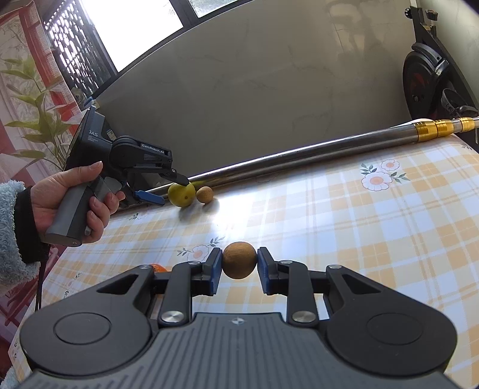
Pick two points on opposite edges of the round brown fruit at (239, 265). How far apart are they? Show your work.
Real span ≈ 2.2 cm
Endpoints: (239, 241), (239, 279)
Span in pixels = 279 - 241 = 38 px
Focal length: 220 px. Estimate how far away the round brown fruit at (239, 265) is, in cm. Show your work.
Depth = focal length · real span / span in pixels = 220 · 2.2 / 38 = 12.7 cm
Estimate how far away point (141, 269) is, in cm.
8.3
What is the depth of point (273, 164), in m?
0.341
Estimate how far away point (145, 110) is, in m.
1.400
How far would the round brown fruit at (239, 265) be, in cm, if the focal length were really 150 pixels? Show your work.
Depth = focal length · real span / span in pixels = 150 · 2.2 / 38 = 8.7 cm
